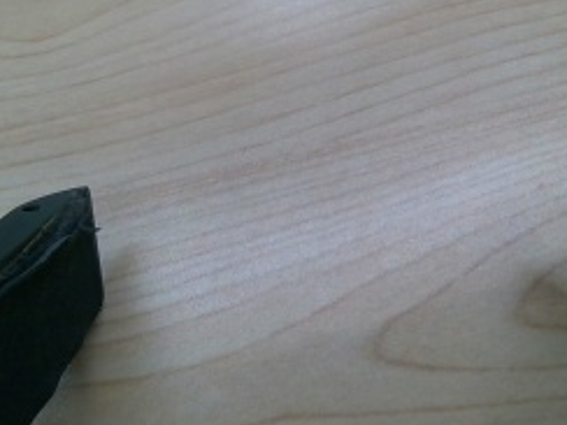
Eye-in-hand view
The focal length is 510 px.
[request] How far into the scene is the surface at column 375, row 163, counting from the camera?
[reply] roughly 109 millimeters
[request] I want to know how far the surface at column 438, row 291 is from the camera.
[reply] roughly 98 millimeters
[request] Based on this photo, what's the distance between the surface at column 17, row 73 and the surface at column 175, row 407?
[reply] roughly 87 millimeters
[request] What distance is the surface at column 305, row 268 from the camera at?
[reply] roughly 100 millimeters
[request] From the viewpoint of this shot, is the surface at column 175, row 407 under 38 millimeters away?
[reply] no
